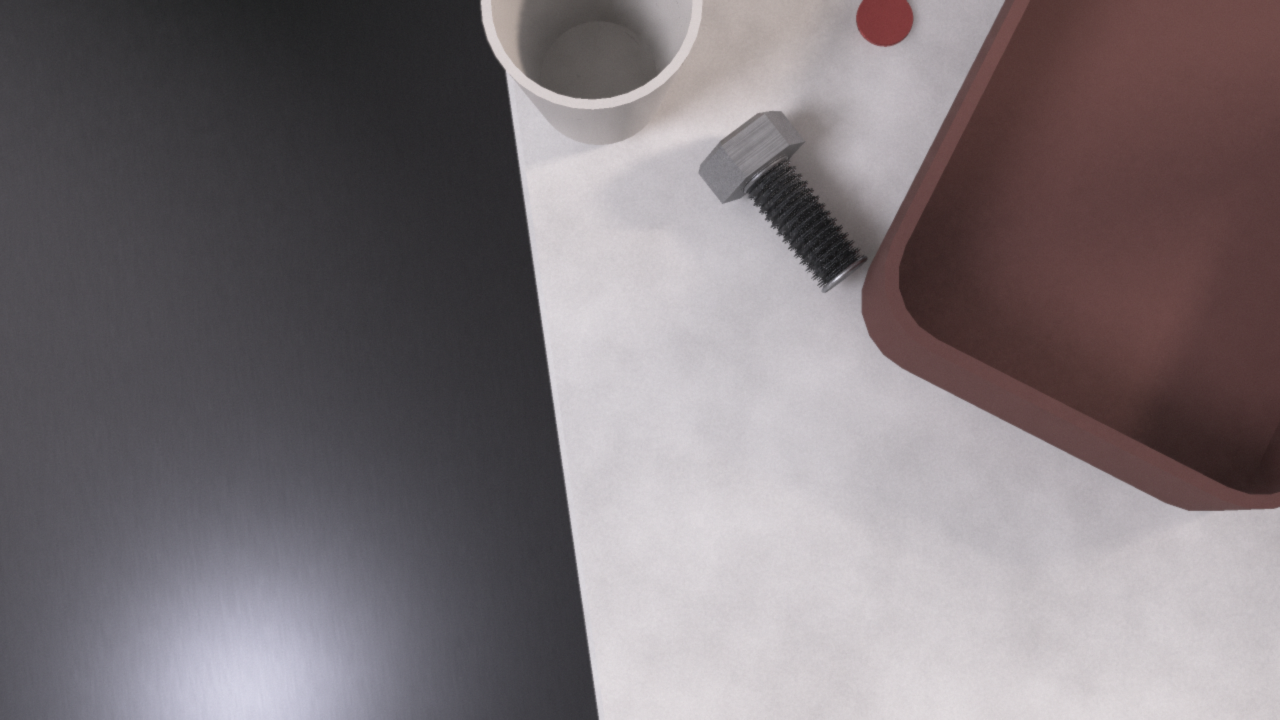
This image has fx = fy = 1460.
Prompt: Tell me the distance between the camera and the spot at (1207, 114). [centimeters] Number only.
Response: 51.4

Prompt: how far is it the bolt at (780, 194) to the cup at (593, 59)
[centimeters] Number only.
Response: 8.5

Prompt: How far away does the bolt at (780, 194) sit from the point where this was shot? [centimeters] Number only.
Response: 49.3

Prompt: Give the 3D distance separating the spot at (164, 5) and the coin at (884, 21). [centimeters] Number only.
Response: 103.3

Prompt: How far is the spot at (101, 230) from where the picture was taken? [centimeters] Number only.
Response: 135.3

